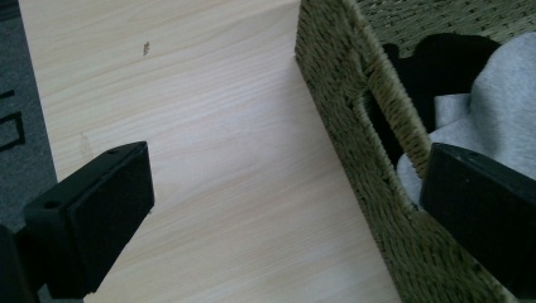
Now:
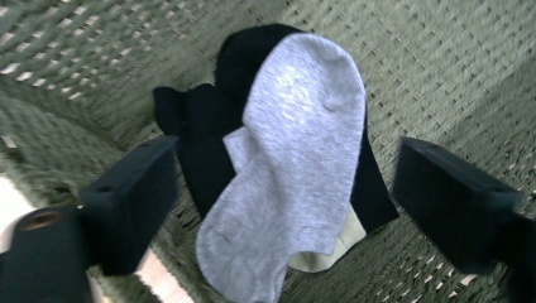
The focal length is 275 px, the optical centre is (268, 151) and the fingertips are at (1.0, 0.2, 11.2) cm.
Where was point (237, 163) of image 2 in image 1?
[442, 118]
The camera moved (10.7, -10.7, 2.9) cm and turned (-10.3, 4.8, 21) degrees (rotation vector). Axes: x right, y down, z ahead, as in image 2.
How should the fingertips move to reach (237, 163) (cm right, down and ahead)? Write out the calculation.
Match in image 1: (442, 118)
Lens distortion: small
Without the rotation = (442, 118) rotated by (10.3, -4.8, -21) degrees = (388, 12)
Disparity in x = 388 - 237 = 151 px
Pixels from centre = 388 - 268 = 120 px
Depth = (focal length * move right - pixels from centre * move ahead) / disparity = (275 * 10.7 - 120 * 2.9) / 151 = (2942.5 - 348) / 151 = 2594.5 / 151 = 17.2 cm
Right of the camera = (x - centre x) * depth / focal length = (237 - 268) * 17.2 / 275 = -1.9 cm
Down from the camera = (y - centre y) * depth / focal length = (163 - 151) * 17.2 / 275 = 0.8 cm
From the fingertips = (right, down, depth) - fingertips = (-1.9, 0.8, 17.2) - (1.0, 0.2, 11.2) = (-2.9, 0.6, 6.0) cm
Would closing now pinch that exact spot? no
